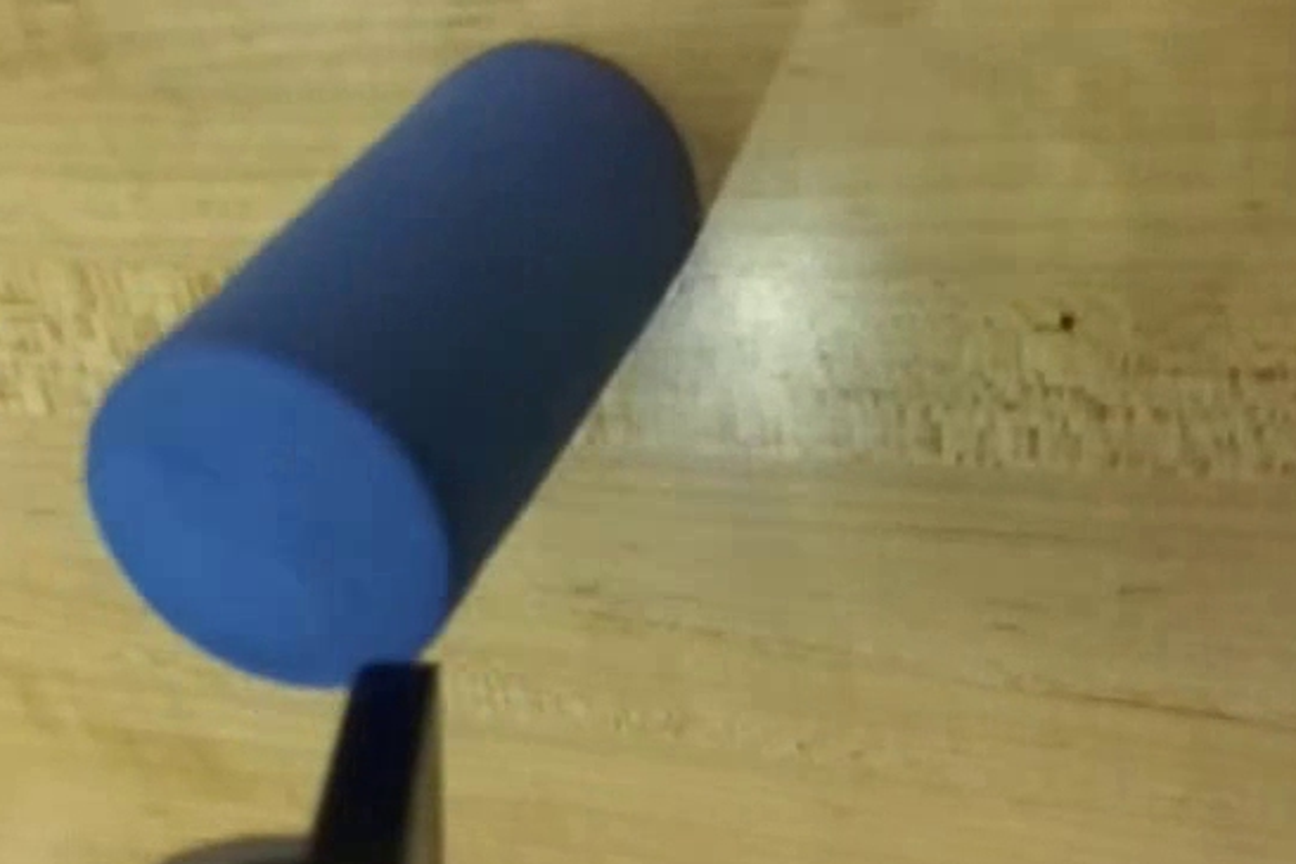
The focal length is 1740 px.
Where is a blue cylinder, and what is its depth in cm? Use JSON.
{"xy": [330, 436], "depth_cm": 14.5}
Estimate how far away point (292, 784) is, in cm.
29.3
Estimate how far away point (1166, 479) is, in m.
0.20
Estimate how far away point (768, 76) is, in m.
0.20
